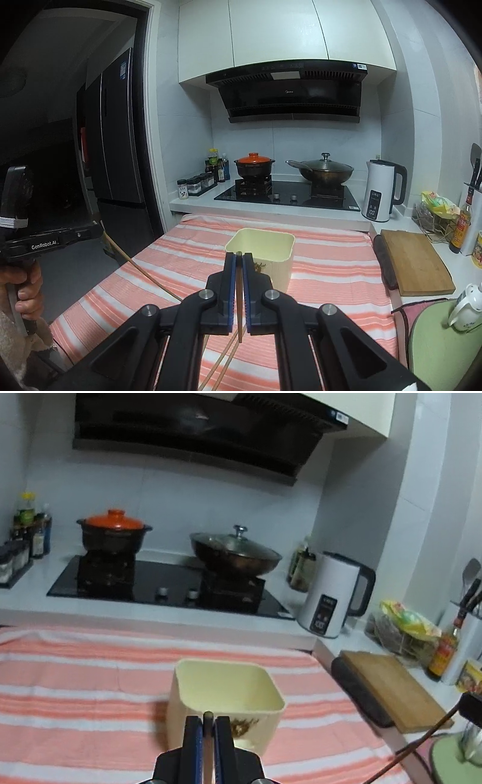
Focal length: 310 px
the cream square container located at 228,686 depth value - 53 centimeters.
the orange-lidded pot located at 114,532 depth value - 87 centimeters.
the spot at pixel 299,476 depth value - 135 centimeters.
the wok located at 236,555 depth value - 95 centimeters.
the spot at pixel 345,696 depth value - 72 centimeters.
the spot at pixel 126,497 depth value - 117 centimeters.
